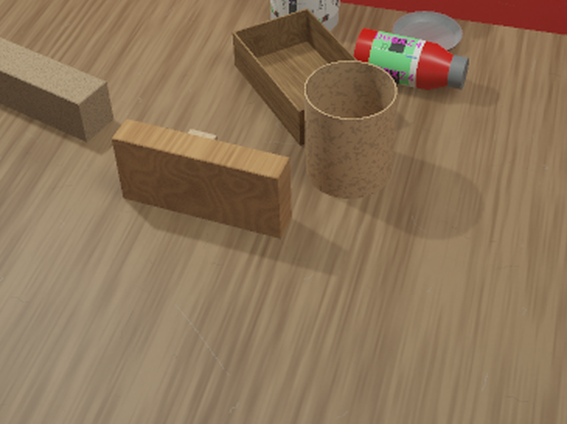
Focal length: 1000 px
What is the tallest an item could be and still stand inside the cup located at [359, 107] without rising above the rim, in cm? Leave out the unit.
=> 8.3
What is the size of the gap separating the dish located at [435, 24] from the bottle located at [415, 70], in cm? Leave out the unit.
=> 1.3
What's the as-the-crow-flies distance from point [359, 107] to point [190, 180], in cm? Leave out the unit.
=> 16.3
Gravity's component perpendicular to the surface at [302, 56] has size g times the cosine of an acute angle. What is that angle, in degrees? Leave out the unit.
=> 0
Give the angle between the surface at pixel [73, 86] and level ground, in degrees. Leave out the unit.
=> 0
